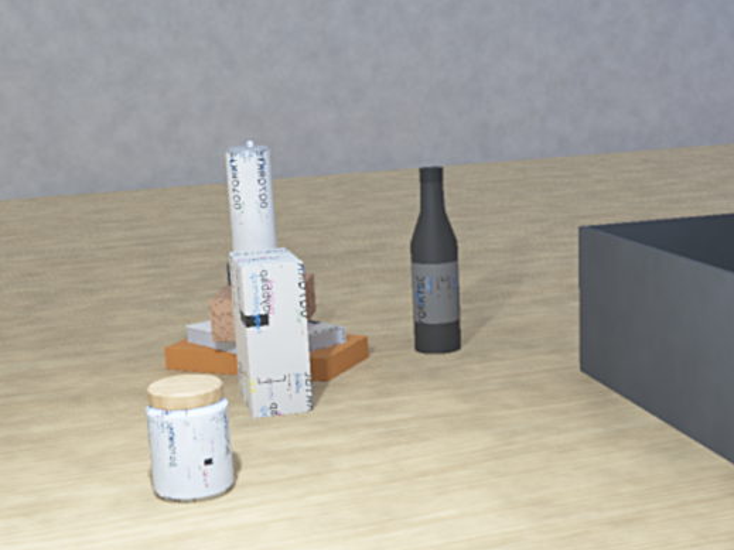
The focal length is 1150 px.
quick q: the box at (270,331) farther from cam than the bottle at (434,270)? no
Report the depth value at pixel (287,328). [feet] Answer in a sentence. That's 4.0 feet.
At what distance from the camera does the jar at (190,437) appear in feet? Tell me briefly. Roughly 3.2 feet.
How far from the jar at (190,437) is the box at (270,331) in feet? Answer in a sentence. It comes to 0.8 feet.
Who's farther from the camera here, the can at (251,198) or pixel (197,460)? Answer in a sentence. The can at (251,198) is further away.
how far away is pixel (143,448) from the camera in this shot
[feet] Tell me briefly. Approximately 3.7 feet.
